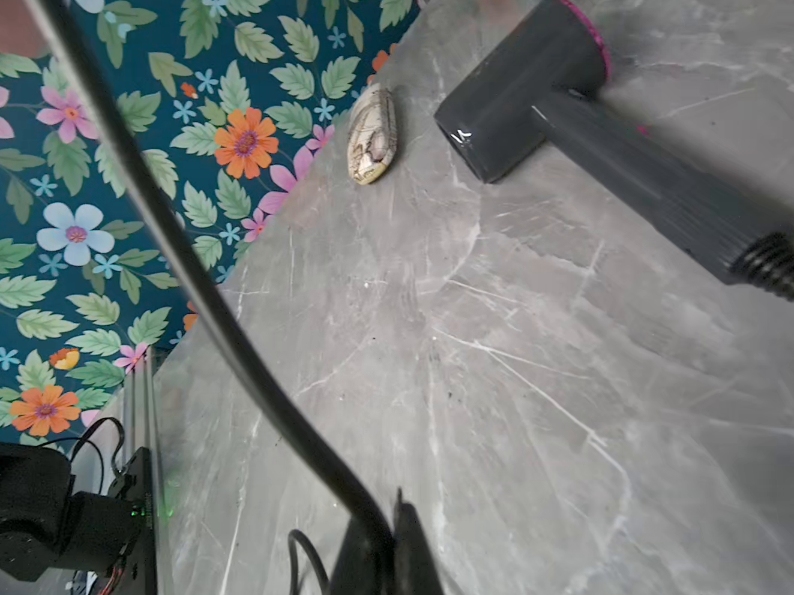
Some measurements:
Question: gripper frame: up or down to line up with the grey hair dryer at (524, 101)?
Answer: up

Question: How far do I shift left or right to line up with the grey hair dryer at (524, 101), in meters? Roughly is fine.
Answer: 0.11 m to the right

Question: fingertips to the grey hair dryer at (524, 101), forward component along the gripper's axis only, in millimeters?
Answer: around 258 mm

